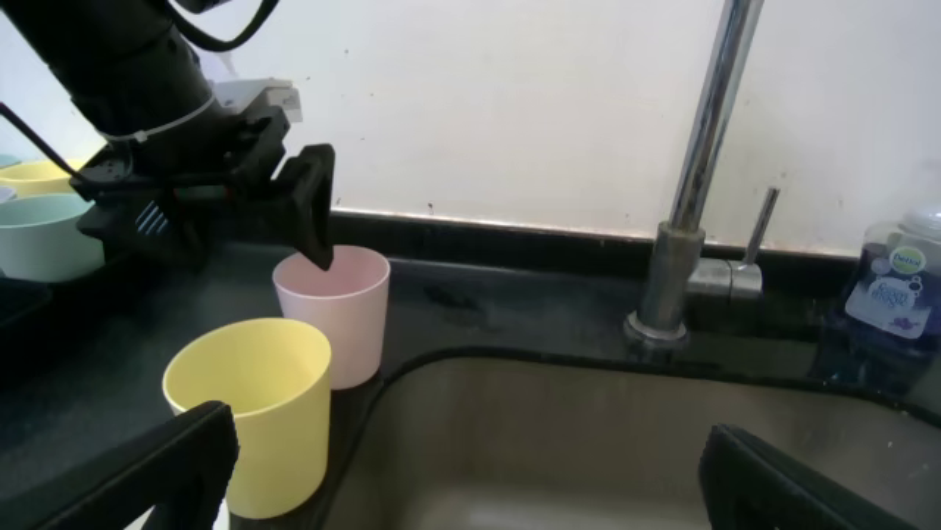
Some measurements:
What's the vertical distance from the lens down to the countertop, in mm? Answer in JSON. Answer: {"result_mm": 242}
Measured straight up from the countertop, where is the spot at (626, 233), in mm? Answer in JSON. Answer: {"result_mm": 48}
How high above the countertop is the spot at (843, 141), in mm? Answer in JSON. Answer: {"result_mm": 153}
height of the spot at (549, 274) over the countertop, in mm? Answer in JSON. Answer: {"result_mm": 0}
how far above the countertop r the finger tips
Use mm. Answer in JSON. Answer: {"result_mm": 166}
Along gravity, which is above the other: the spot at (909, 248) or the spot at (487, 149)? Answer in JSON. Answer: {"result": "spot at (487, 149)"}
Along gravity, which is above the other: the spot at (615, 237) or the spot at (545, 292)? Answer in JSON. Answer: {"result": "spot at (615, 237)"}
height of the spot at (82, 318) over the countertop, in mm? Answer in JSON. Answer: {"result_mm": 16}
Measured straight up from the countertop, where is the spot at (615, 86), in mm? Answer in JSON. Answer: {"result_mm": 189}
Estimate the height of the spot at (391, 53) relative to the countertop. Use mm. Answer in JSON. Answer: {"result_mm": 207}
